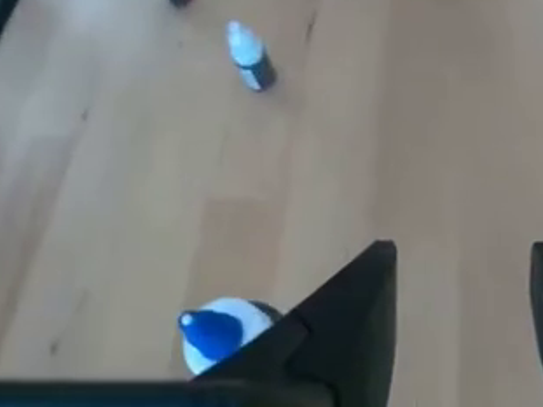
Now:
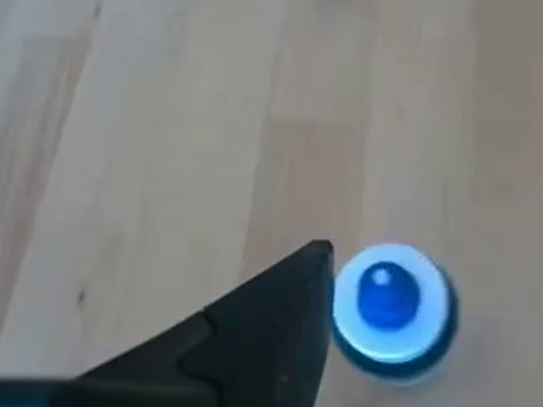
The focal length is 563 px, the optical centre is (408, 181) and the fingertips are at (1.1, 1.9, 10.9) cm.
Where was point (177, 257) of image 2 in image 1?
[129, 313]
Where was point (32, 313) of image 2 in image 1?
[16, 361]
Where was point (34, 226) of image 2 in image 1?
[24, 288]
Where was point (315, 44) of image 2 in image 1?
[250, 137]
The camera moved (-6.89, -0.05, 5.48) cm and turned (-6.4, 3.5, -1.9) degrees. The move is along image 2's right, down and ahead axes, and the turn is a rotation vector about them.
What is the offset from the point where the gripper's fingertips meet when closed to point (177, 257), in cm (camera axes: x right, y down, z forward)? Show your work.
Same point in image 1: (129, 313)
Lens distortion: small
With the camera's turn undone = (129, 313) rotated by (6.4, -3.5, 1.9) degrees = (87, 241)
Shift in x = 87 - 177 = -90 px
Pixels from centre = 87 - 408 = -321 px
Depth = (focal length * move right - pixels from centre * move ahead) / shift = (563 * (-6.89) - (-321) * 5.48) / (-90) = (-3879.07 - (-1759.08)) / (-90) = -2119.99 / (-90) = 23.6 cm
Right of the camera = (x - centre x) * depth / focal length = (177 - 408) * 23.6 / 563 = -9.7 cm
Down from the camera = (y - centre y) * depth / focal length = (257 - 181) * 23.6 / 563 = 3.2 cm
From the fingertips = (right, down, depth) - fingertips = (-9.7, 3.2, 23.6) - (1.1, 1.9, 10.9) = (-10.8, 1.3, 12.7) cm
Is that point where the fingertips would close? no
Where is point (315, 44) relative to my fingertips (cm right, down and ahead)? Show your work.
Same point in image 1: (250, 137)
Lens distortion: small
With the camera's turn undone = (250, 137) rotated by (6.4, -3.5, 1.9) degrees = (212, 65)
Shift in x = 212 - 315 = -103 px
Pixels from centre = 212 - 408 = -196 px
Depth = (focal length * move right - pixels from centre * move ahead) / shift = (563 * (-6.89) - (-196) * 5.48) / (-103) = (-3879.07 - (-1074.08)) / (-103) = -2804.99 / (-103) = 27.2 cm
Right of the camera = (x - centre x) * depth / focal length = (315 - 408) * 27.2 / 563 = -4.5 cm
Down from the camera = (y - centre y) * depth / focal length = (44 - 181) * 27.2 / 563 = -6.6 cm
From the fingertips = (right, down, depth) - fingertips = (-4.5, -6.6, 27.2) - (1.1, 1.9, 10.9) = (-5.6, -8.5, 16.3) cm
Is that point where the fingertips would close? no
